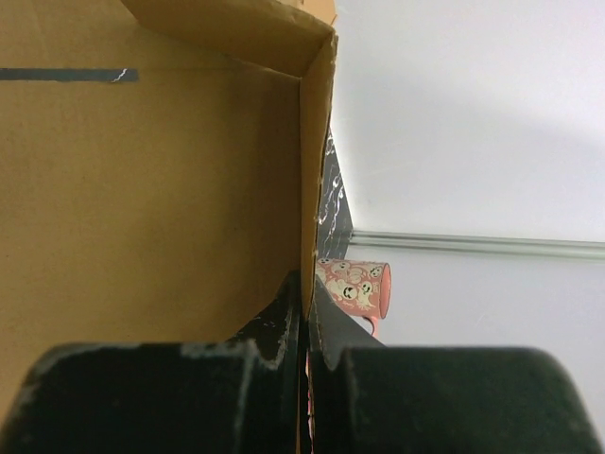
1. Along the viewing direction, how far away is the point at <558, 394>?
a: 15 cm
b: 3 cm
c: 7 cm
b
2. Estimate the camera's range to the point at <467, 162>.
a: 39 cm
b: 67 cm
b
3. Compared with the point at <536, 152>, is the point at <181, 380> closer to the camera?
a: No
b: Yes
b
